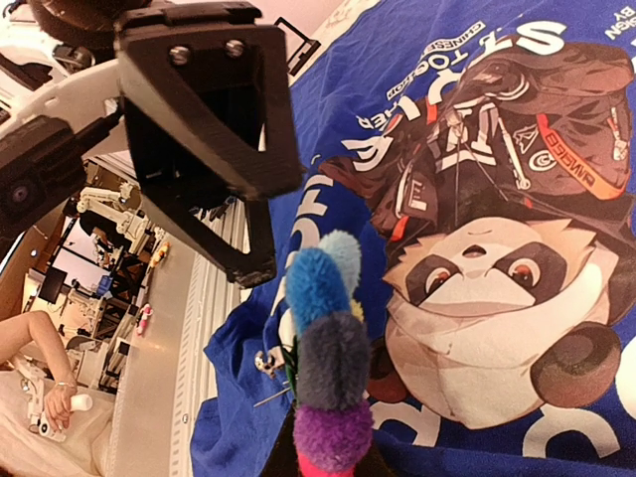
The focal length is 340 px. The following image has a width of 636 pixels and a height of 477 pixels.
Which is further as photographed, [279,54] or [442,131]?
[442,131]

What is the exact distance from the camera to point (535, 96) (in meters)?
0.119

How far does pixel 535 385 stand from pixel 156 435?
1.340ft

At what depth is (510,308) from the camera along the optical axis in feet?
0.308

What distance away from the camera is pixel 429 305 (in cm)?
11.7

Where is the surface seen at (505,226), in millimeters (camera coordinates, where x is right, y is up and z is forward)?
(66, 4, 109)

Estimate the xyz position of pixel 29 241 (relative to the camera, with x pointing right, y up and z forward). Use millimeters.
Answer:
(-3813, -50, 3325)

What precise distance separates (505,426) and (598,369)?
3.2 cm

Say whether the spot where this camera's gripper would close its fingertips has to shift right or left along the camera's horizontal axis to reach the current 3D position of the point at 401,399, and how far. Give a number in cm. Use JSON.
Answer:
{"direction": "right", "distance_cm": 2.8}

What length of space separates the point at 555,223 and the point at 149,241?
144.0 centimetres

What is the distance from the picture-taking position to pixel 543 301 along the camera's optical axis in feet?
0.285

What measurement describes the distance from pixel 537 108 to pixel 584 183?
0.044 meters

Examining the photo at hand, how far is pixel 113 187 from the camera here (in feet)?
3.932

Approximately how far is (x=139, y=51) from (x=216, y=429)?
23.9cm

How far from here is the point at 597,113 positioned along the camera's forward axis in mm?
93

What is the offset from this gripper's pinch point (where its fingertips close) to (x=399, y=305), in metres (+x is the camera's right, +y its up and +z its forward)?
(0.030, 0.027, 0.034)

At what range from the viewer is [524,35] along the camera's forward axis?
13.7cm

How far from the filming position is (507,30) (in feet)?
0.488

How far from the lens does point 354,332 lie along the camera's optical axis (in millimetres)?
56

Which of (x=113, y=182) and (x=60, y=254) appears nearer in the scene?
(x=113, y=182)

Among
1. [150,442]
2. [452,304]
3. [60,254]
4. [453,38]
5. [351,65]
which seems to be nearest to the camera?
[452,304]

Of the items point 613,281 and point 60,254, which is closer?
point 613,281

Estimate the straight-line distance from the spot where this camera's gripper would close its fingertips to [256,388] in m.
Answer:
0.085

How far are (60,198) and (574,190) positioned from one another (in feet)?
0.660

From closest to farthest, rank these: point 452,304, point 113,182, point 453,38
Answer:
point 452,304 < point 453,38 < point 113,182

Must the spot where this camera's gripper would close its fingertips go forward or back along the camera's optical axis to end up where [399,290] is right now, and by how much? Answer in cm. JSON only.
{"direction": "forward", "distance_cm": 3.7}

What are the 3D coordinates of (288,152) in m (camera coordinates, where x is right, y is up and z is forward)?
(-0.009, 0.025, 0.098)
